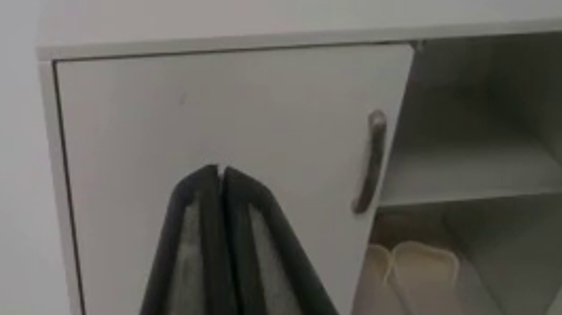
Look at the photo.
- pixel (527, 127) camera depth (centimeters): 74
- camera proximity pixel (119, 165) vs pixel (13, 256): pixel (119, 165)
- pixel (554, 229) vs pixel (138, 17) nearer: pixel (138, 17)
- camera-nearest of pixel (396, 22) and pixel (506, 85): pixel (396, 22)
